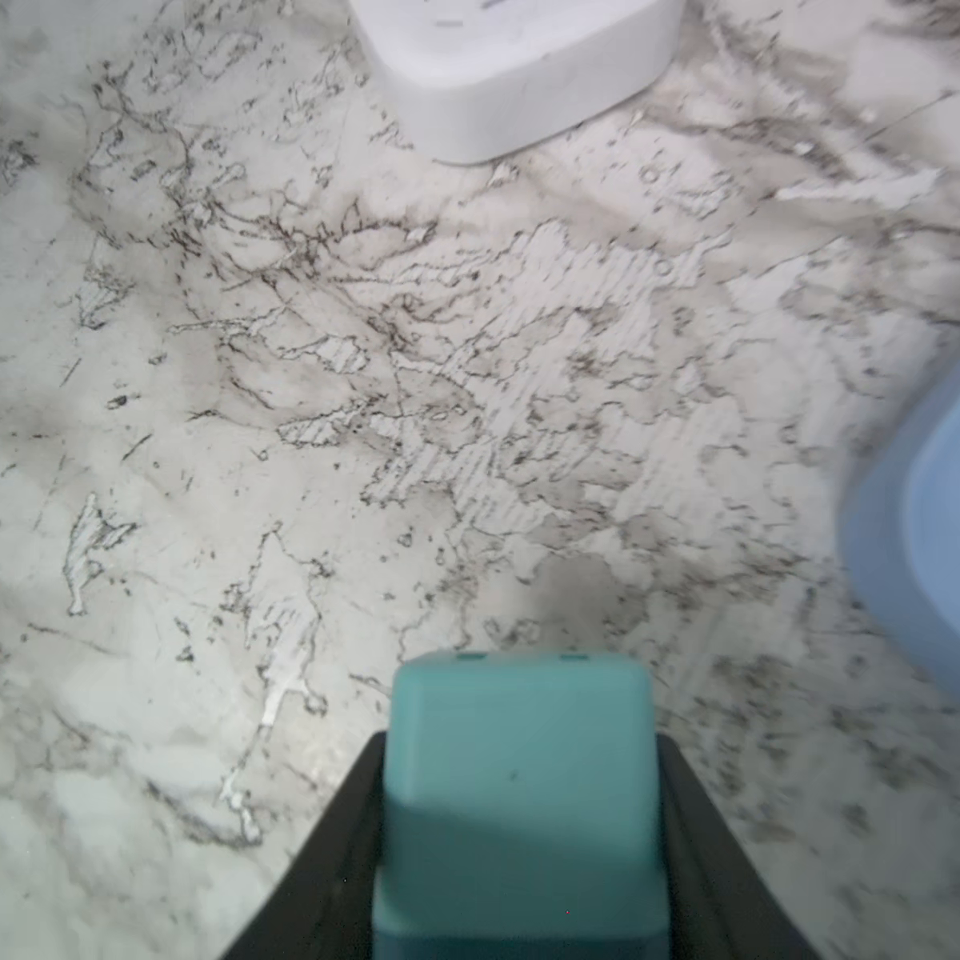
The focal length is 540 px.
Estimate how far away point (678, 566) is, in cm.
14.0
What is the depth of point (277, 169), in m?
0.18
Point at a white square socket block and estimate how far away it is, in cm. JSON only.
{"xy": [496, 71], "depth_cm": 15.1}
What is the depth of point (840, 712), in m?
0.13
